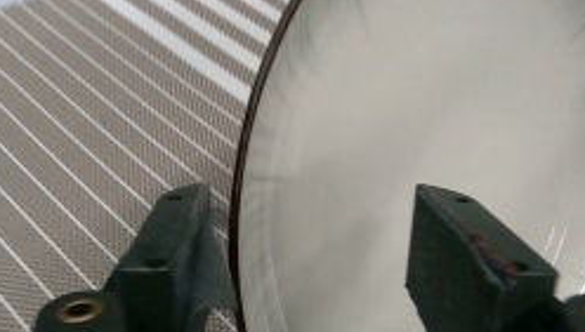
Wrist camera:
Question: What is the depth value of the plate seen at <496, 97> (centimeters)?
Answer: Approximately 16.8 cm

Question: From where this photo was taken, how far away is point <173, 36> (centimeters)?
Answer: Approximately 28.4 cm

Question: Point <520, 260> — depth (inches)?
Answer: Approximately 3.0 in

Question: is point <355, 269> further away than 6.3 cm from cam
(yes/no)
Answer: Yes

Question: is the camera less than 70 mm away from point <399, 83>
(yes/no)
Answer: No

